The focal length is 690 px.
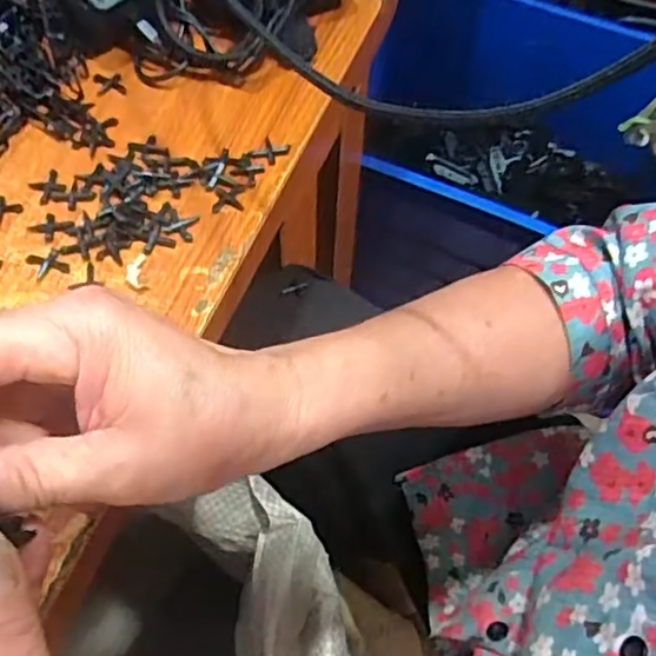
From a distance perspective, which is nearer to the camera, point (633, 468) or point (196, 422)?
point (196, 422)

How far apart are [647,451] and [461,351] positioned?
0.327 ft

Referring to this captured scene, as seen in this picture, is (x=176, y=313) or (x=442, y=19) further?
(x=442, y=19)

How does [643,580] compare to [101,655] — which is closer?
[643,580]

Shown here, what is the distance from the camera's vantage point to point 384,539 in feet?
1.611

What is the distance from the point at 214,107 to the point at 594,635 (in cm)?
35.2

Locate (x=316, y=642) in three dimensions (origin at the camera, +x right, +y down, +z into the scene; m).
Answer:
(-0.007, 0.185, 0.404)

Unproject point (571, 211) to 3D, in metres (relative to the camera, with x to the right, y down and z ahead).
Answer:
(0.361, -0.172, 1.035)

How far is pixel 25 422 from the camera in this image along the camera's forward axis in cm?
25.0

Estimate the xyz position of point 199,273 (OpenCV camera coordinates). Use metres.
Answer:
(-0.068, -0.028, 0.365)

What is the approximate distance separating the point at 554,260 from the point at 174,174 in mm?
214

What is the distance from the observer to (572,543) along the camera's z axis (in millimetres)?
334

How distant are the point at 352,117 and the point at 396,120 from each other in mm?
367

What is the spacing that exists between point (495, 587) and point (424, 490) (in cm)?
9.7

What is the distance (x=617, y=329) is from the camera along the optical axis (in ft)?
1.106

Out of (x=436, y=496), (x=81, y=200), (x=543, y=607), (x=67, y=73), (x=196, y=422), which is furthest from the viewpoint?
(x=436, y=496)

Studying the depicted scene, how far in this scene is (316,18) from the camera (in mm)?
483

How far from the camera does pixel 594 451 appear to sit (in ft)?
1.106

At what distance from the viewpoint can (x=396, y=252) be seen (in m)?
0.941

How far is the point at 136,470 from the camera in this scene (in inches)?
8.70

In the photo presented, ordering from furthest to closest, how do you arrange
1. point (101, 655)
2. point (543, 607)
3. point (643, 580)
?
point (101, 655), point (543, 607), point (643, 580)

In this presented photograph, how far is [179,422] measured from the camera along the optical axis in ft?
0.743

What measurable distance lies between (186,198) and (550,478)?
0.300 m
